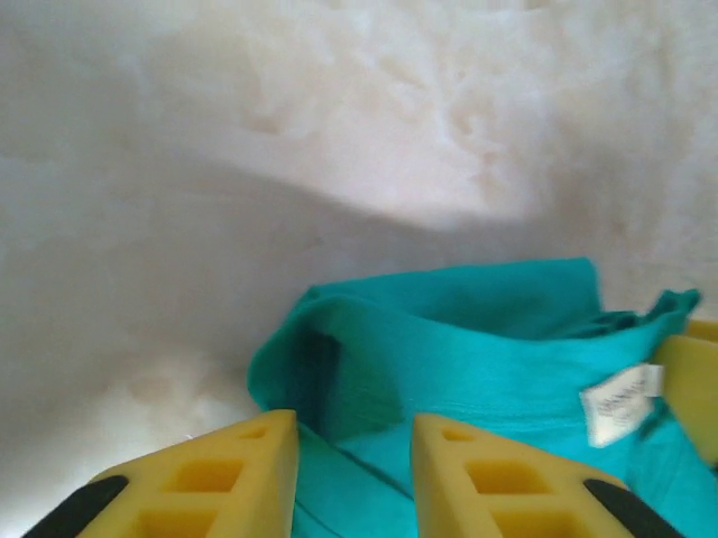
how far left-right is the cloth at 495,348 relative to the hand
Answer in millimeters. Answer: right by 36
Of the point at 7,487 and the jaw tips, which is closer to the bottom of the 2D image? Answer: the point at 7,487
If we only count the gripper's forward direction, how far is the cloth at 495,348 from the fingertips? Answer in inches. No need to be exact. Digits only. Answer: 1
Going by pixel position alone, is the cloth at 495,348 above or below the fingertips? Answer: above
